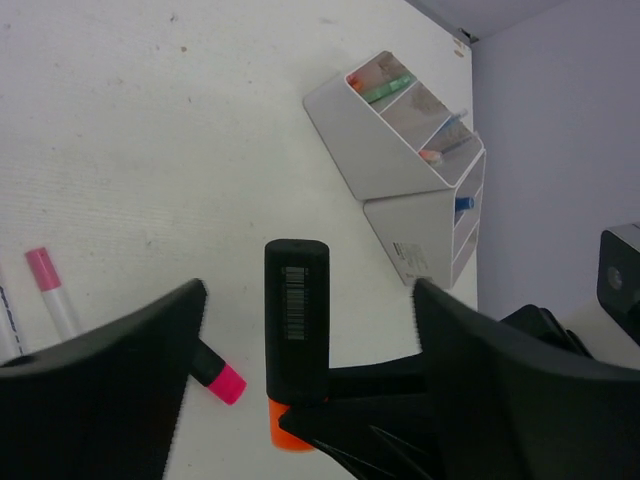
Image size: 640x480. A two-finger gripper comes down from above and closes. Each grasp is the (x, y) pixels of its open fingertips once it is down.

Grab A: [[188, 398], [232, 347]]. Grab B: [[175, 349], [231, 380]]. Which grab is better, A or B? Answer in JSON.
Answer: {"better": "A", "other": "finger_hits_object"}

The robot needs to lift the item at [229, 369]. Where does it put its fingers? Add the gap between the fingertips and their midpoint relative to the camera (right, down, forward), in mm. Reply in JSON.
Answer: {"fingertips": [[196, 398], [231, 353]], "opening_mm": 49, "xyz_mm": [-103, 122, 357]}

